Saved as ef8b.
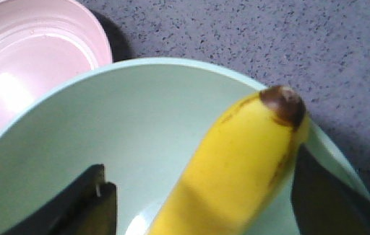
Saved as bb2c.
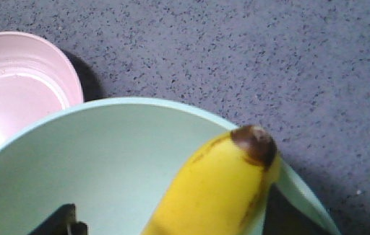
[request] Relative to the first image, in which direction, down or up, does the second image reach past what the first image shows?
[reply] up
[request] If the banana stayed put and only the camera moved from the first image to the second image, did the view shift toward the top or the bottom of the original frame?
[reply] the top
